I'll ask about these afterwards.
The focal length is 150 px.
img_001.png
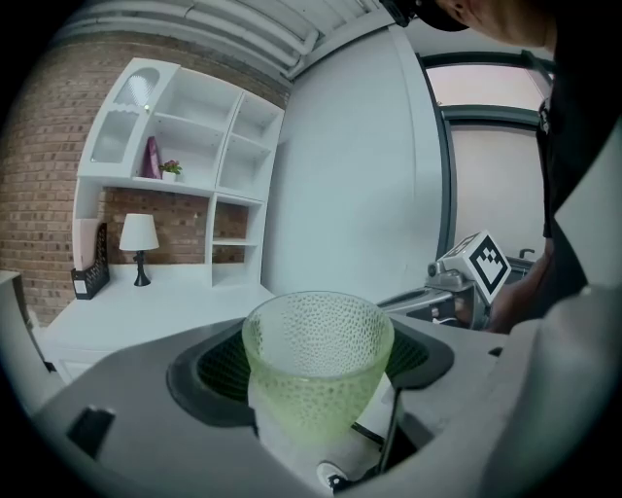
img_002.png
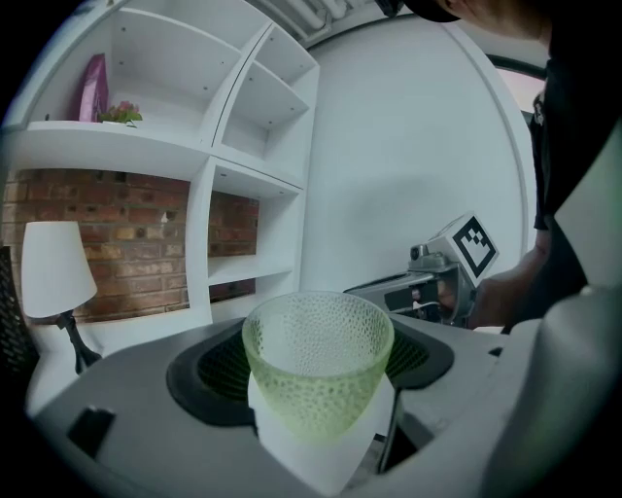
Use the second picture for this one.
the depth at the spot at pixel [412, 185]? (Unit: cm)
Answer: ~43.4 cm.
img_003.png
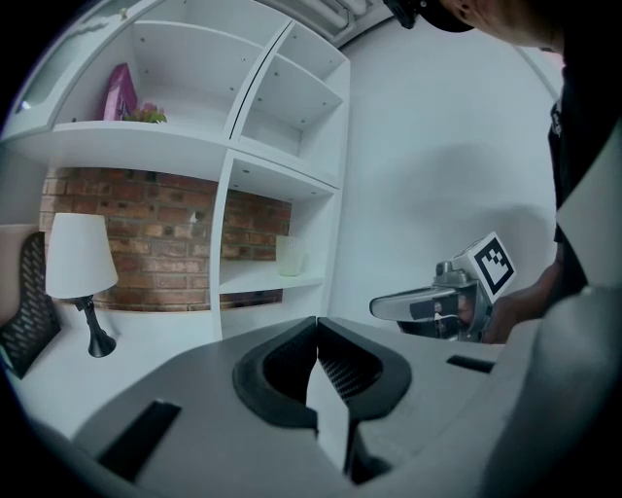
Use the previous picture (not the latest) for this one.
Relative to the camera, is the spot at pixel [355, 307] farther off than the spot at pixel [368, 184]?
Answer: No.
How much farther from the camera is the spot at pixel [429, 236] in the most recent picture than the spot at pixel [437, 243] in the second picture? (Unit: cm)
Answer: 22.7 cm.
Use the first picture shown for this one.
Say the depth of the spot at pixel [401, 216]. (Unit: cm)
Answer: ~51.2 cm.
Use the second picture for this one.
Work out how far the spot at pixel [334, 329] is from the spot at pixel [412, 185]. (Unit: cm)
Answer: ~54.5 cm.
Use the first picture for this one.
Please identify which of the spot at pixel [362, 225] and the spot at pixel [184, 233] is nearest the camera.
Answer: The spot at pixel [362, 225].
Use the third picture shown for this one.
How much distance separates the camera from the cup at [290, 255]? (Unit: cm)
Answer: ~34.5 cm.
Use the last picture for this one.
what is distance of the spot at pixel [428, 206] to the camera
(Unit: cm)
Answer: ~37.0 cm.
